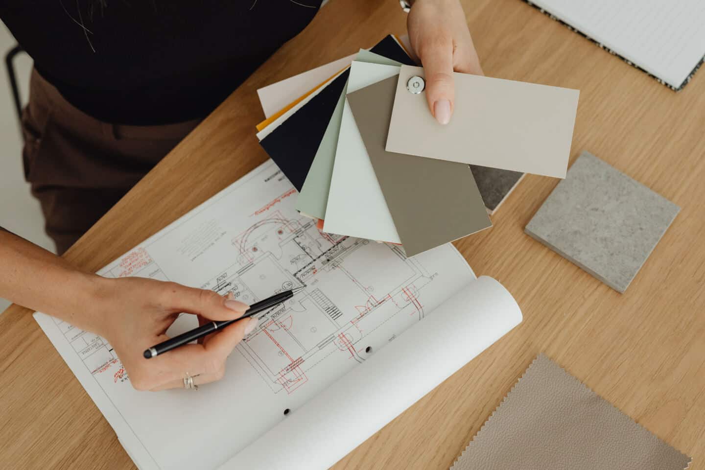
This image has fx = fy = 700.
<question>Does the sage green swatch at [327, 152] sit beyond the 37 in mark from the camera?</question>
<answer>No.</answer>
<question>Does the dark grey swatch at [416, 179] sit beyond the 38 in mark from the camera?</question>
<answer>No.</answer>
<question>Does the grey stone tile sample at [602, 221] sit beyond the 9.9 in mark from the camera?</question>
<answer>Yes.</answer>
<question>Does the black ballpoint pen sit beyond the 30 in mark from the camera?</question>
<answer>No.</answer>
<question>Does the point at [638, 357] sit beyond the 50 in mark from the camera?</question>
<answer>No.</answer>
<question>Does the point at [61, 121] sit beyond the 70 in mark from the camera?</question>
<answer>No.</answer>
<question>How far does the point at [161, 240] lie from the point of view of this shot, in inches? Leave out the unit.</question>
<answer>23.7</answer>
